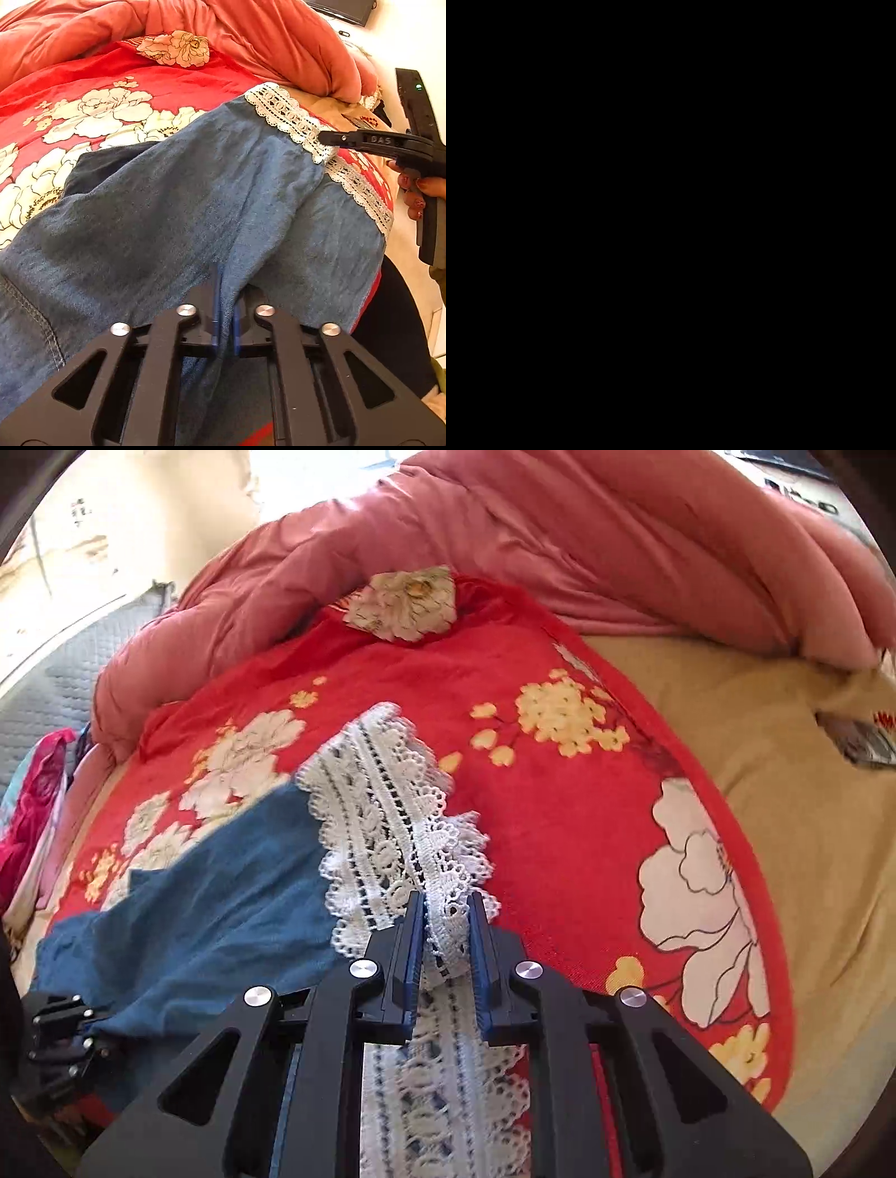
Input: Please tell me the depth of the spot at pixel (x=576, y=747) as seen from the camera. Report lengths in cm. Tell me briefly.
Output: I'd say 18.3cm.
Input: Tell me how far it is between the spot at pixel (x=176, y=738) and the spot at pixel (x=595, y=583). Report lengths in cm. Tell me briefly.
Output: Roughly 66.5cm.
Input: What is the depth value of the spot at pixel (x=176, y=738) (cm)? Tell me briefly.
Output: The camera is 45.6cm from the spot at pixel (x=176, y=738).
